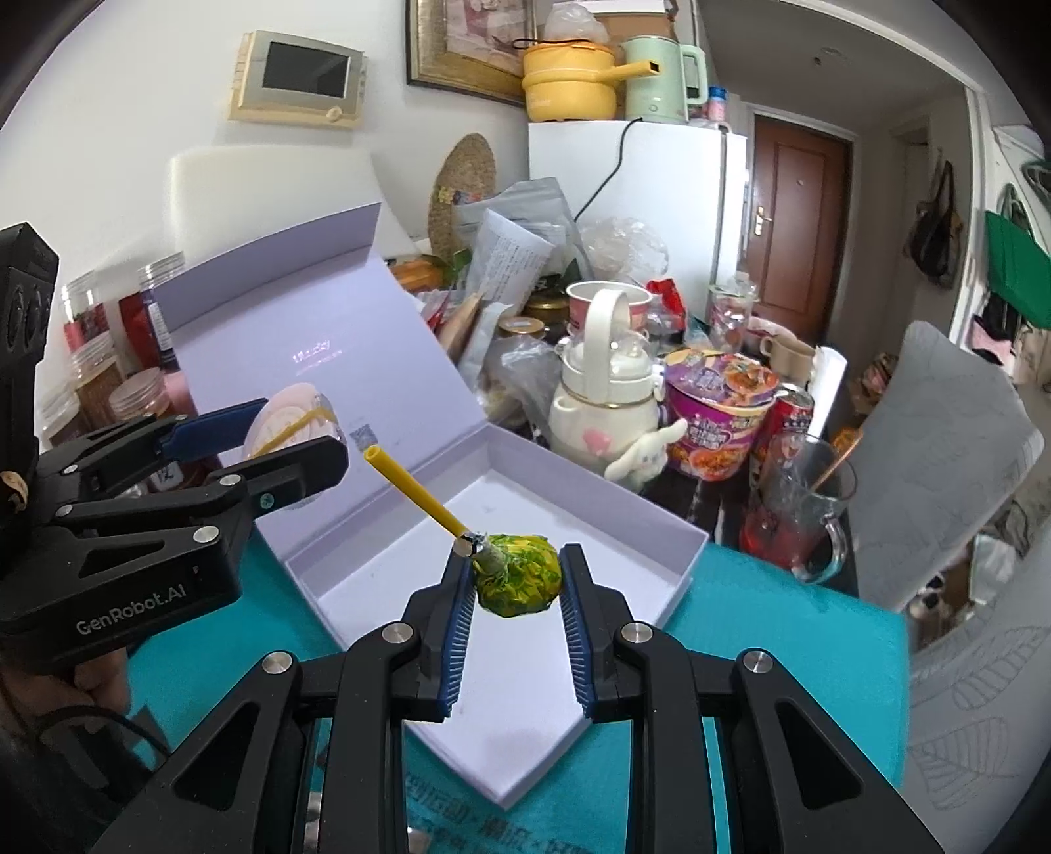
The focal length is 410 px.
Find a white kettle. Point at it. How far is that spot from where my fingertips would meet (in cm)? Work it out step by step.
Where the fingertips would meet: at (520, 559), depth ≈ 12.9 cm
White kettle: at (603, 404), depth ≈ 31.0 cm
Forward = object depth − fingertip depth = 31.0 − 12.9 = 18.1 cm
Right of the fingertips ≈ 6.7 cm
Down from the fingertips ≈ -7.0 cm
Distance = √(forward² + right² + down²) = √(18.1² + 6.7² + (-7.0)²) = 20.5 cm
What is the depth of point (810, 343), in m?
2.764
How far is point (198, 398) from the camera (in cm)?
24.9
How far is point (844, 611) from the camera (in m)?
0.233
